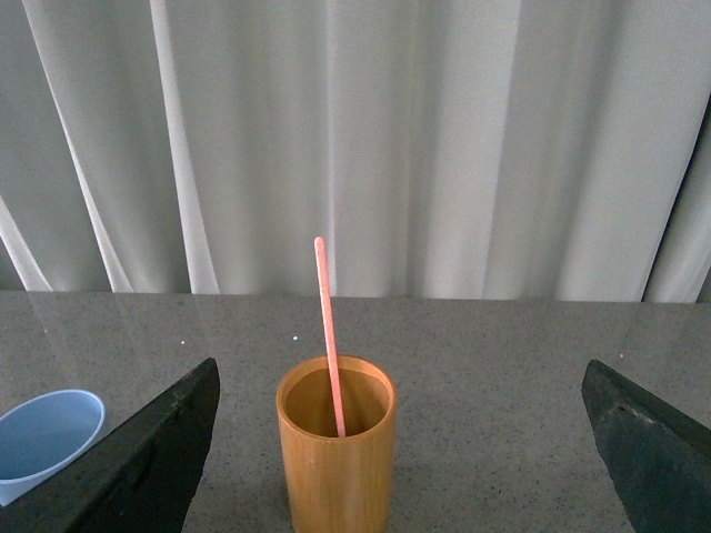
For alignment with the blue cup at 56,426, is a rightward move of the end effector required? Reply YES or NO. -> NO
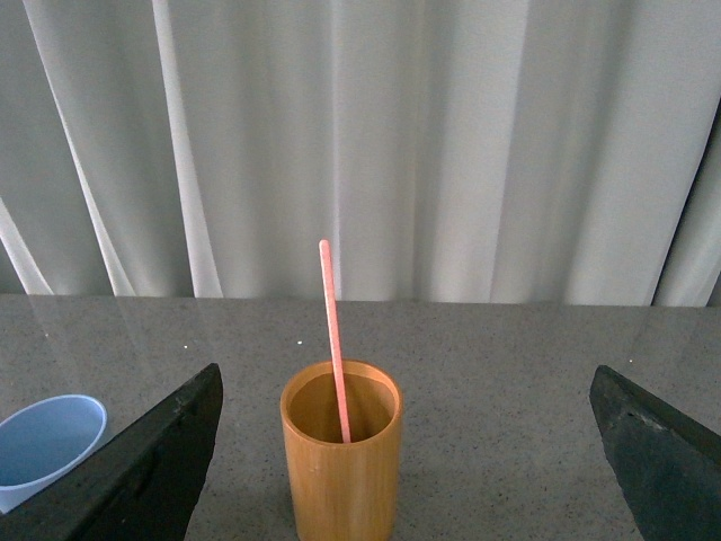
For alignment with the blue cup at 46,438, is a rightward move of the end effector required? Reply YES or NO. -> NO
